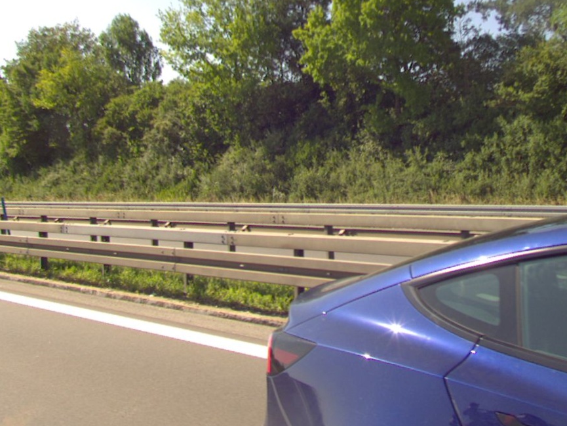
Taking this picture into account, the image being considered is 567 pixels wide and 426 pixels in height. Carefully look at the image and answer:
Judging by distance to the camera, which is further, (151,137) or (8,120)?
(8,120)

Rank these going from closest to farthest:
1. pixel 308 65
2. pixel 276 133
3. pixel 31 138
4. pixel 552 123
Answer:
pixel 552 123 → pixel 308 65 → pixel 276 133 → pixel 31 138

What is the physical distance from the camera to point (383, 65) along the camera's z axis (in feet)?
100

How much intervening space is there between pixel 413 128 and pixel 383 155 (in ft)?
5.98

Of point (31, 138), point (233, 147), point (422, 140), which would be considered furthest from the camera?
point (31, 138)

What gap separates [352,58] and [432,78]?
5580 mm

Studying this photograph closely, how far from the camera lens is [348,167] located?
3032 cm

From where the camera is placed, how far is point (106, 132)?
142 feet

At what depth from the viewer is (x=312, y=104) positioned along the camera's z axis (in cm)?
3338

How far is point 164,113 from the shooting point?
42199mm

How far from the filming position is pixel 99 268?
34.6 ft

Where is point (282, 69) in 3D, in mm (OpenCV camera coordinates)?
(1, -8018, 37350)

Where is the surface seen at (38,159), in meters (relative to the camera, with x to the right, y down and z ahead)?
(-19.98, -4.30, 53.81)

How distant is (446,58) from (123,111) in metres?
23.0

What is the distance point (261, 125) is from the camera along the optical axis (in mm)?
35567

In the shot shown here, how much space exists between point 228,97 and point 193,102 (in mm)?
2142

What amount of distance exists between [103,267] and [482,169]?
1821cm

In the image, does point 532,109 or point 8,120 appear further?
point 8,120

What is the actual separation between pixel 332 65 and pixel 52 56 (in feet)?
96.2

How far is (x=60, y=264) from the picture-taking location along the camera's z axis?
11.3 metres

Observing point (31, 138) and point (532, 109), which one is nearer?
point (532, 109)

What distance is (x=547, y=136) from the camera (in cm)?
2403

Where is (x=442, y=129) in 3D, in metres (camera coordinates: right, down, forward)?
(6.68, -3.41, 27.22)
